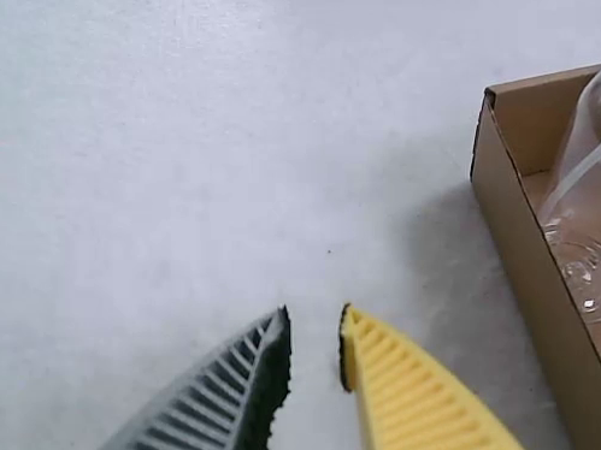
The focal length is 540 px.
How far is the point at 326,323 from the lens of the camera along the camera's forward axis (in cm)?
19.9

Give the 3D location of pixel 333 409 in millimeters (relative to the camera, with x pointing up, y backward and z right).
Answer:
(-62, -183, 11)

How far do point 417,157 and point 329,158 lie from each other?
0.039 meters

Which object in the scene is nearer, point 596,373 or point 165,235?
point 596,373

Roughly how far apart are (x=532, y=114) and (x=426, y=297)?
0.251 feet

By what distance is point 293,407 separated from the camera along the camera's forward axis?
0.185m

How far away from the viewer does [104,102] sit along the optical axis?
277mm

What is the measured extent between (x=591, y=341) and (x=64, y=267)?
0.633ft

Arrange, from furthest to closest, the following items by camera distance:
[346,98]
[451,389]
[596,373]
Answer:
[346,98]
[596,373]
[451,389]

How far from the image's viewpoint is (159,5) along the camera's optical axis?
31.5cm

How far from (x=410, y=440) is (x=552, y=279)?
0.091m

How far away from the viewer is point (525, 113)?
192mm

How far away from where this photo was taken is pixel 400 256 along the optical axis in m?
0.210

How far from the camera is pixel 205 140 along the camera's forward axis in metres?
0.255

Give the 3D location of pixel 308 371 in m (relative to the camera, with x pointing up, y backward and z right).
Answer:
(-0.051, -0.191, 0.003)

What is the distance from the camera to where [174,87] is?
10.89 inches

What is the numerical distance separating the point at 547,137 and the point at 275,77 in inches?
5.24

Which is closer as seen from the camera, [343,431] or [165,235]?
[343,431]

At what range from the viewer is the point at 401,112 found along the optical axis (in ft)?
0.820

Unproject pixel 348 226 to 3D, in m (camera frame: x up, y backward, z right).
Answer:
(-0.001, -0.220, 0.020)

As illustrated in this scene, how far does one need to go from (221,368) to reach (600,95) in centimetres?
11.6

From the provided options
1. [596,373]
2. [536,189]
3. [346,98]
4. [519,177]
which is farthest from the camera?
[346,98]

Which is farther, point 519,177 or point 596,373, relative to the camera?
point 519,177
